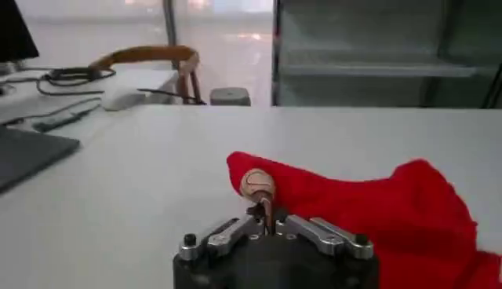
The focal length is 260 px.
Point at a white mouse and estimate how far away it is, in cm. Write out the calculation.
Pixel: (119, 100)
Edges: (101, 105), (141, 92)
Size in pixels = √((141 − 101)² + (105 − 92)²) = 42 px
True size ≈ 9.6 cm
Distance = focal length × true size ÷ size in pixels = 260 × 9.6 ÷ 42 = 59.4 cm
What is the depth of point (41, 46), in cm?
189.1
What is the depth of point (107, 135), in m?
0.485
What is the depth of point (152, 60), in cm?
166.7
